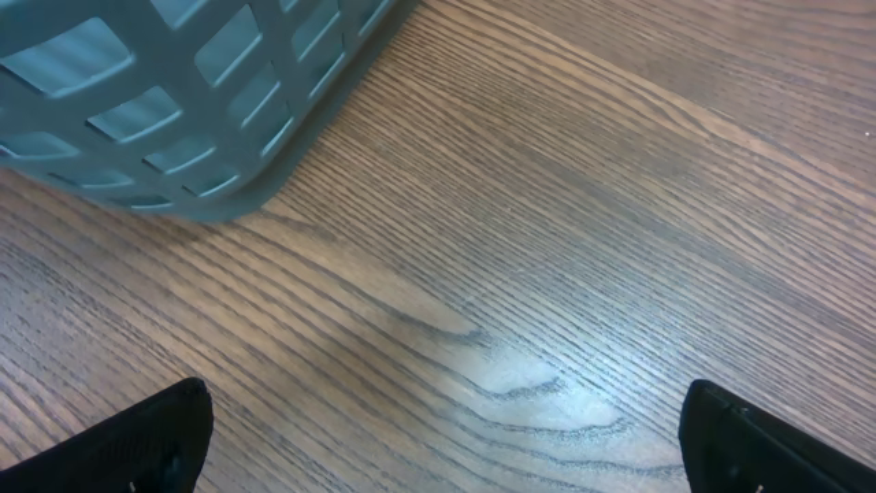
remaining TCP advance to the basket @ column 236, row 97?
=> 6.6 cm
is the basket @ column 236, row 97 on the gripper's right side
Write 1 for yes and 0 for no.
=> 0
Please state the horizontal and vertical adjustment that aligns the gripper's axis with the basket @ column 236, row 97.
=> left by 6.0 cm; up by 5.4 cm
